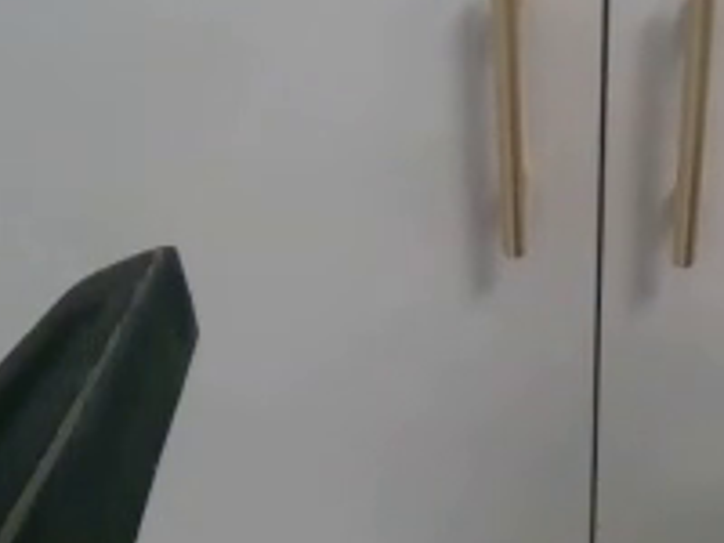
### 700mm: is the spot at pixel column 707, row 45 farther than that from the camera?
No.

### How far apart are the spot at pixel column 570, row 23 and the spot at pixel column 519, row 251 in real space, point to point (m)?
0.107m.

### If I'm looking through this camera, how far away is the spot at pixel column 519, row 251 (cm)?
53.9cm.

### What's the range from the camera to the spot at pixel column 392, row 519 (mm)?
711mm.

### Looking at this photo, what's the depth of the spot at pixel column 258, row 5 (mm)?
520mm.

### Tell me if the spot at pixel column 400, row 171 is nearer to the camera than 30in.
Yes.

